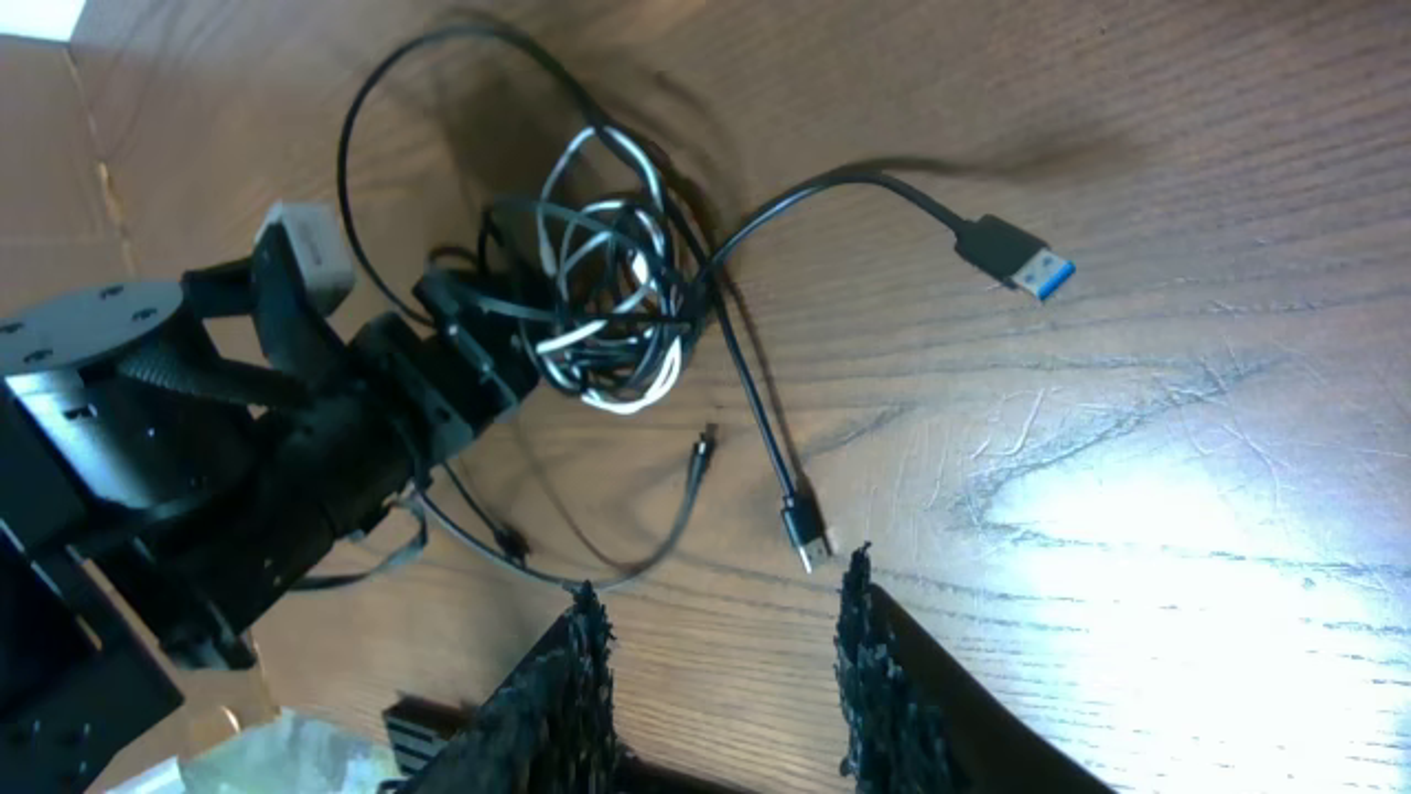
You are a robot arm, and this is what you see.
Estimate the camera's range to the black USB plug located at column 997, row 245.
approx. 24.3 centimeters
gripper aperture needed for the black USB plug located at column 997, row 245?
approx. 1.8 centimeters
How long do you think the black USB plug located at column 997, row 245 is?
approx. 3.7 centimeters
